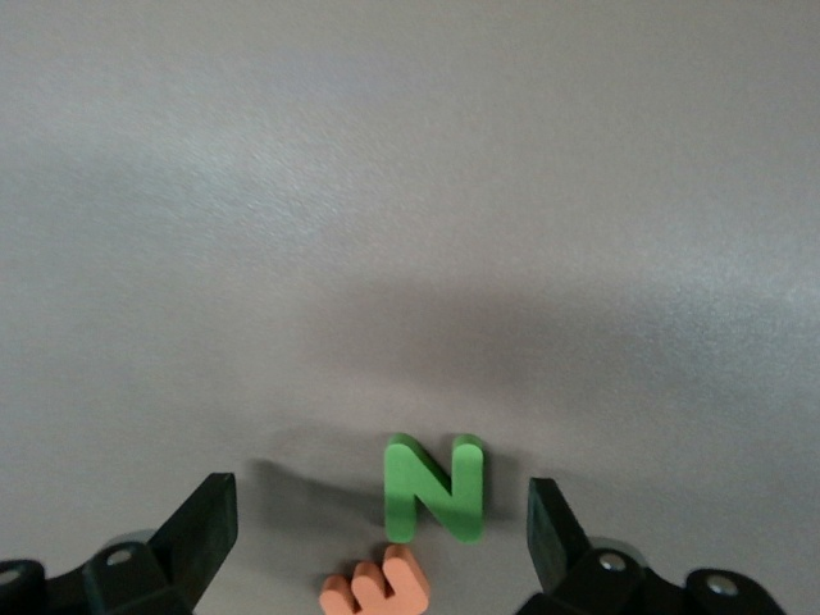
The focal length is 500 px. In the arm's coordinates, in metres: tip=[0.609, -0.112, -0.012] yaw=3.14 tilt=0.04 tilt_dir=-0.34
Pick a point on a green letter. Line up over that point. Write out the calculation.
Green letter: at (414, 477)
Going straight down, the gripper lands at: (382, 500)
Offset right in the picture ≈ 0.012 m
Offset up in the picture ≈ 0.013 m
Picture right, in the arm's axes = (cos(yaw), sin(yaw)) = (cos(3.14), sin(3.14)) = (-1.000, 0.002)
Picture up, in the arm's axes = (-sin(yaw), cos(yaw)) = (-0.002, -1.000)
Move = offset right · picture right + offset up · picture up = 0.012 · (-1.000, 0.002) + 0.013 · (-0.002, -1.000) = (-0.012, -0.013) m
Target = tip + move = (0.609, -0.112) + (-0.012, -0.013) = (0.597, -0.125) m
Length of the move = √((-0.012)² + (-0.013)²) = 0.018 m
Lined up to begin with (within 0.02 m)? 0.018 < 0.02, so yes
